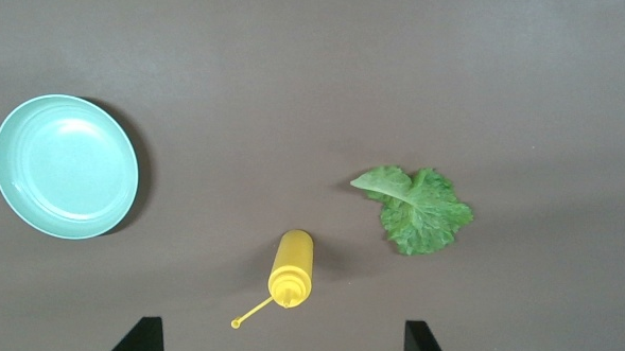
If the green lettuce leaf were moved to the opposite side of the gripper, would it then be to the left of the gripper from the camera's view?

yes

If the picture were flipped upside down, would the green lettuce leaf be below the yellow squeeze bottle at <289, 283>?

yes

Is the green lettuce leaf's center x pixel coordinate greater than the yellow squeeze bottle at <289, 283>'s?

yes

